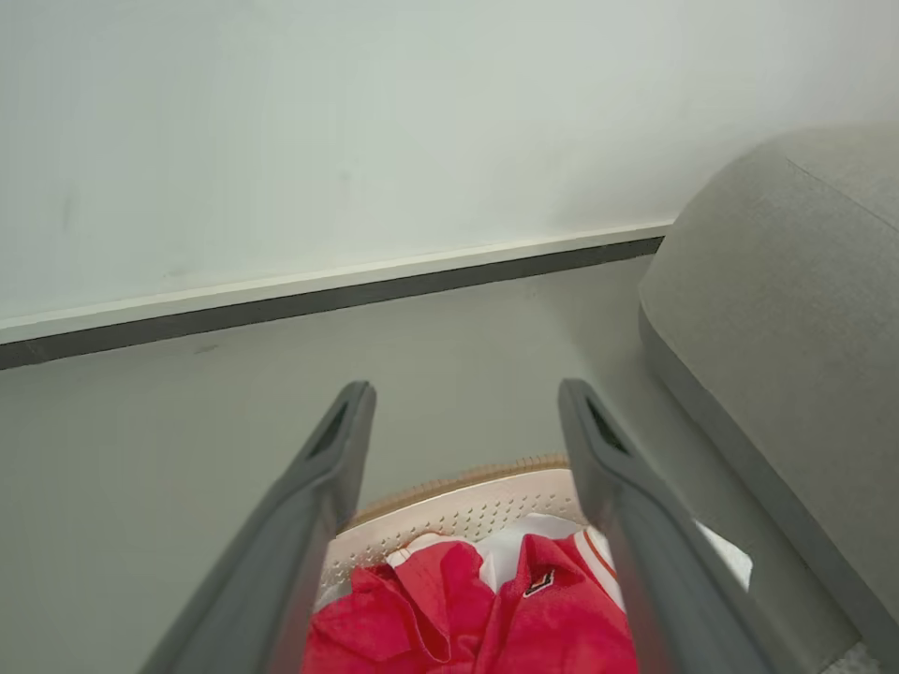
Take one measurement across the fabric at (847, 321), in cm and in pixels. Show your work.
Actual span ≈ 45.9 cm
Opposite edges: (847, 129), (847, 612)
Span in the image = 612 − 129 = 483 px
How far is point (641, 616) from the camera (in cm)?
6.5
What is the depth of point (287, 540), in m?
0.067
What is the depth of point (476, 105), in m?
0.523
